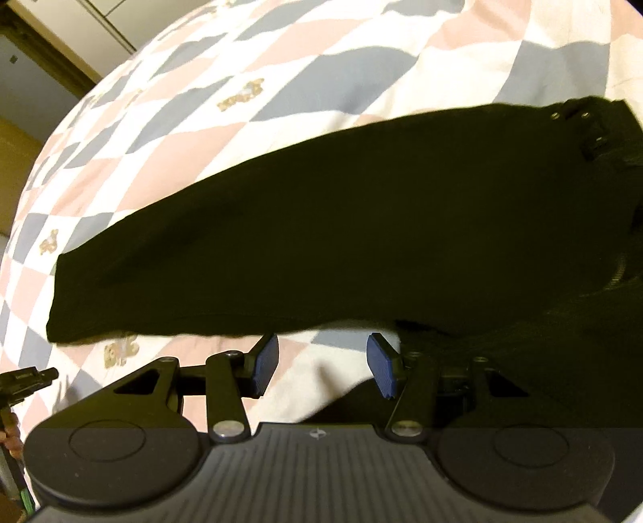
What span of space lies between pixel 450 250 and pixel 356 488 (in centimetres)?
15.3

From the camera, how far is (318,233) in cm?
19.9

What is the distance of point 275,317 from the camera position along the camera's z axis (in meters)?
0.193

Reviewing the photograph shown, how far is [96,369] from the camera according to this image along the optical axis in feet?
0.822

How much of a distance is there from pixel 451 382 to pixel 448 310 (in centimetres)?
7.4

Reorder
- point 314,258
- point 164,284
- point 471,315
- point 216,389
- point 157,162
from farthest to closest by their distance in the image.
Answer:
1. point 157,162
2. point 164,284
3. point 314,258
4. point 471,315
5. point 216,389

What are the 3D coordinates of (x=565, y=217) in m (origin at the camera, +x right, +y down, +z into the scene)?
(0.167, -0.032, 0.153)

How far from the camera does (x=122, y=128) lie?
416 millimetres

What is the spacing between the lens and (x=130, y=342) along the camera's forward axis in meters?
0.239

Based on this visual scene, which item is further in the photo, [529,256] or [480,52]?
[480,52]

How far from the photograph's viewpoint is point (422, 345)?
0.454 feet

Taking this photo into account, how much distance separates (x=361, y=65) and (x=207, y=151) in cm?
20.0

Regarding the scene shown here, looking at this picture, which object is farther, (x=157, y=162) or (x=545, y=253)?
(x=157, y=162)

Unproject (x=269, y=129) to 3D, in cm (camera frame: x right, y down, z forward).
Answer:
(-5.3, -13.8, 28.9)

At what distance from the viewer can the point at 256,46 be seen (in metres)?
0.367

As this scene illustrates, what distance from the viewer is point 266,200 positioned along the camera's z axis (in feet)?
0.743

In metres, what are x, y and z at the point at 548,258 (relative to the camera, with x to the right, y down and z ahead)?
(0.143, -0.004, 0.149)

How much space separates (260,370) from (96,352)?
288 mm

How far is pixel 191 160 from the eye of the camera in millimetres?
311

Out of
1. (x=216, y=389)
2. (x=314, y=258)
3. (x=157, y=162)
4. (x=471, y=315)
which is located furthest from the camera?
(x=157, y=162)

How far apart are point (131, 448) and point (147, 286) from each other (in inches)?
9.52

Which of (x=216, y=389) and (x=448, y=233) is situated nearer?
(x=216, y=389)

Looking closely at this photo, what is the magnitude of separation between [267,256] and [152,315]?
0.127 metres
